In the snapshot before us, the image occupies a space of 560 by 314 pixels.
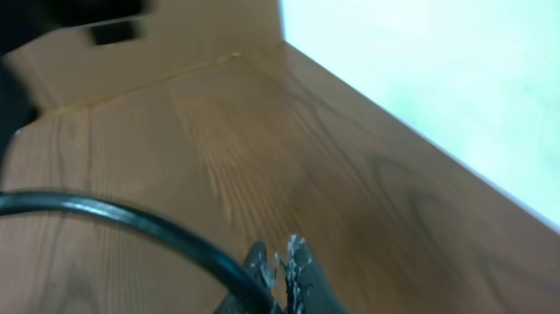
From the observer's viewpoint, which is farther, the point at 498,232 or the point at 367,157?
the point at 367,157

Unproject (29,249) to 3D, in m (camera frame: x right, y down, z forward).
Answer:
(-0.377, 0.139, 0.452)

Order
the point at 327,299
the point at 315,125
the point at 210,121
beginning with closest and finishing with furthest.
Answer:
1. the point at 327,299
2. the point at 315,125
3. the point at 210,121

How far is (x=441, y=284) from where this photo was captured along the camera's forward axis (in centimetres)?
34.6

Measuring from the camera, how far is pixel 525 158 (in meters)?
0.38

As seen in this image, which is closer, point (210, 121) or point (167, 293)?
point (167, 293)

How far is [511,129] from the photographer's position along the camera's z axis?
0.38 meters

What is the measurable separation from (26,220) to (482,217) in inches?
26.96

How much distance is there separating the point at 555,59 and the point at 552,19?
1.53 inches

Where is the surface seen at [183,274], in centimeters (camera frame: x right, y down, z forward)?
(-12.5, 15.1, 39.3)

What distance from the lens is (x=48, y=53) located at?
25.99 inches

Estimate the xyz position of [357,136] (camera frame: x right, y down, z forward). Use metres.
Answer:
(0.135, -0.036, 0.543)

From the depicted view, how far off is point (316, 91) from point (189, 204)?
35.9 centimetres

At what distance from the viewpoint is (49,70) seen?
67.8cm

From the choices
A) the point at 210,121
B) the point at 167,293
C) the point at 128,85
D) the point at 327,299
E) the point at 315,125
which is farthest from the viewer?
the point at 128,85

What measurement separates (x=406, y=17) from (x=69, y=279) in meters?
0.60

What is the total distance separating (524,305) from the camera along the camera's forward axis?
321 mm

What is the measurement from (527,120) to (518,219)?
12.6 centimetres

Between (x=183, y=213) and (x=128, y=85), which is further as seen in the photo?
(x=128, y=85)

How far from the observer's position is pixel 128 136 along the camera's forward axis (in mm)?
632

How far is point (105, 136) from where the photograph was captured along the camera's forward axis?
642mm

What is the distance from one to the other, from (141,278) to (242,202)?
167 millimetres

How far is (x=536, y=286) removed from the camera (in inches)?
13.13
